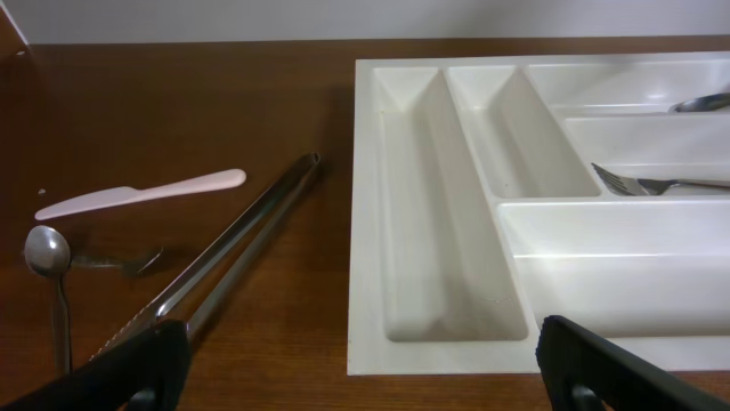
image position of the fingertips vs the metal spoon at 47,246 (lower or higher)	lower
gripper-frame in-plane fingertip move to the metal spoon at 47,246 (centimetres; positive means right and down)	[-23.2, 7.1]
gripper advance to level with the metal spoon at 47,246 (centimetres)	15.5
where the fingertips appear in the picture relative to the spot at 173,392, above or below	above
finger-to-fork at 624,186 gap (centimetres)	32.7
